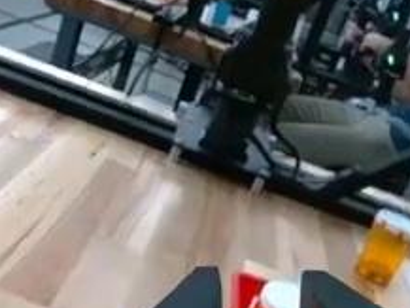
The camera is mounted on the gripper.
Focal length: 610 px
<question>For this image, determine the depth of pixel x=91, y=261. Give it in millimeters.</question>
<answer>465</answer>
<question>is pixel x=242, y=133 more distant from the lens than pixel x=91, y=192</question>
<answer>yep</answer>
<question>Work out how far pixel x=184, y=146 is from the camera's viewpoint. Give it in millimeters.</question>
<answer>746</answer>
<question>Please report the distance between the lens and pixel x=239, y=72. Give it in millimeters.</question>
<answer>716</answer>
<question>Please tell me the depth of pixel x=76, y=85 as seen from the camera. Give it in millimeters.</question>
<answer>822</answer>
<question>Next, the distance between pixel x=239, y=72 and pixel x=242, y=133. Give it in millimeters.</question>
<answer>77</answer>
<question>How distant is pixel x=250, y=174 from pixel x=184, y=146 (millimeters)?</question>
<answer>88</answer>
